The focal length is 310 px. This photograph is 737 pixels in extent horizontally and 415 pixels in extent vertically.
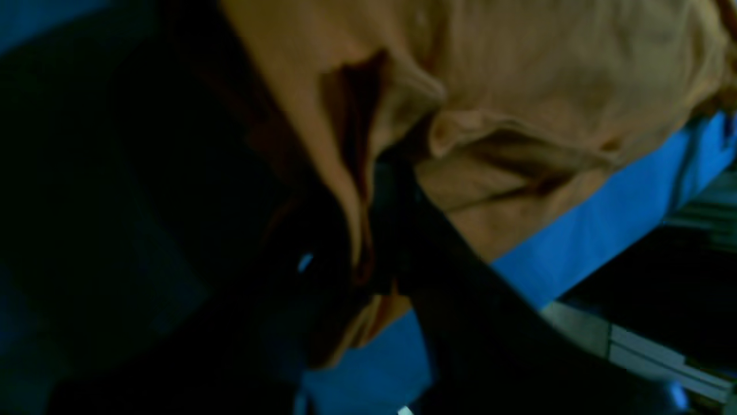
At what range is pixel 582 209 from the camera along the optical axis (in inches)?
8.56

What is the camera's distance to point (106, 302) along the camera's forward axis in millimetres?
85

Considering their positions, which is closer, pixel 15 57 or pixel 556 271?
pixel 15 57

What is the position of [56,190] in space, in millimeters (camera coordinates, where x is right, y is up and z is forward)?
(-79, 5, 76)

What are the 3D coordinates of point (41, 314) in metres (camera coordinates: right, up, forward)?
(-0.086, -0.027, 0.079)

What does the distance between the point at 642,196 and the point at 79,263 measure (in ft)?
1.179

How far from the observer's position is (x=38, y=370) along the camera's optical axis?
0.263ft

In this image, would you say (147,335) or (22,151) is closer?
(22,151)

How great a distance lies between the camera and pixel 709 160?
1.132ft

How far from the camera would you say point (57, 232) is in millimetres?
78

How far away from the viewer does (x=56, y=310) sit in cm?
8.0

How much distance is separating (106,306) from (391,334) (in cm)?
10.4

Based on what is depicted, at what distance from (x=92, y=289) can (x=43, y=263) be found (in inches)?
0.49

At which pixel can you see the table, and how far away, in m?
(604, 219), 0.238 m

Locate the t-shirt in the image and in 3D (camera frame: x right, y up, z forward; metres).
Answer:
[517, 70], at (0.068, 0.067, 0.148)

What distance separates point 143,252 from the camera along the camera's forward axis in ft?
0.290

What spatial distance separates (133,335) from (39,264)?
30mm

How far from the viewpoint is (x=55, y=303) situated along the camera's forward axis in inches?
3.14
